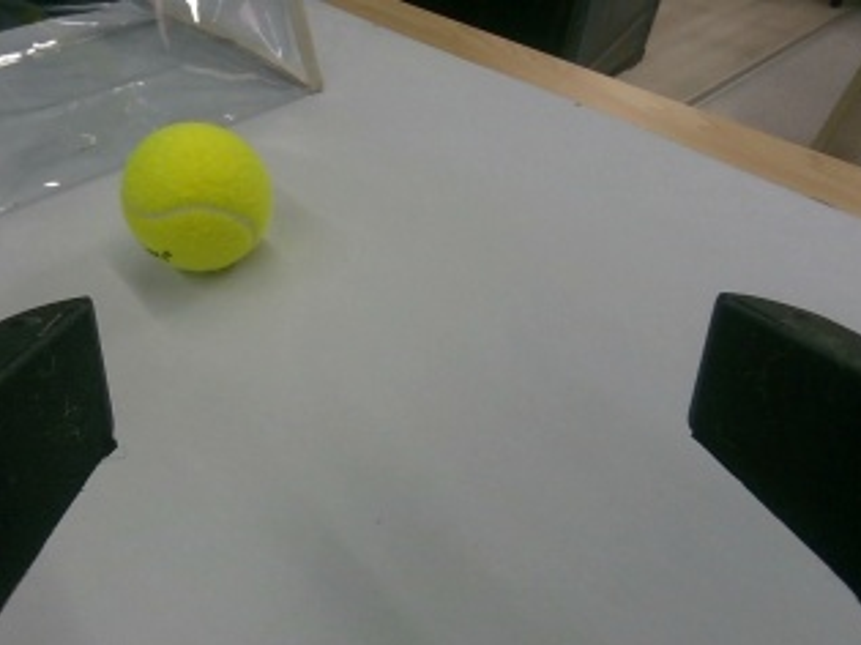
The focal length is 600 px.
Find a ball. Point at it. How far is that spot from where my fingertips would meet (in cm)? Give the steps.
Where the fingertips would meet: pixel (404, 362), depth ≈ 11.2 cm
Ball: pixel (195, 195), depth ≈ 24.2 cm
Ahead = object depth - fingertip depth = 24.2 - 11.2 = 13.0 cm
Right of the fingertips ≈ -7.5 cm
Down from the fingertips ≈ -6.0 cm
Straight-line distance = √(ahead² + right² + down²) = √(13.0² + (-7.5)² + (-6.0)²) = 16.2 cm
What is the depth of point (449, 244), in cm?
29.9
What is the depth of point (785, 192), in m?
0.327
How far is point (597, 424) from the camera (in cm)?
22.3
